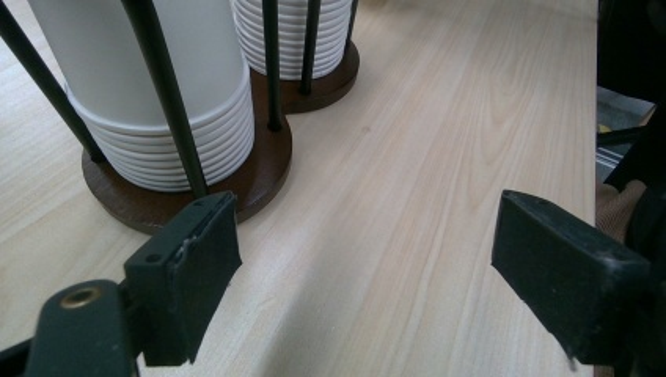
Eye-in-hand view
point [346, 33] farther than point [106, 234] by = 2.6 in
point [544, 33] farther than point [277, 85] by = 6.3 in
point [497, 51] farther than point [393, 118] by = 2.7 in
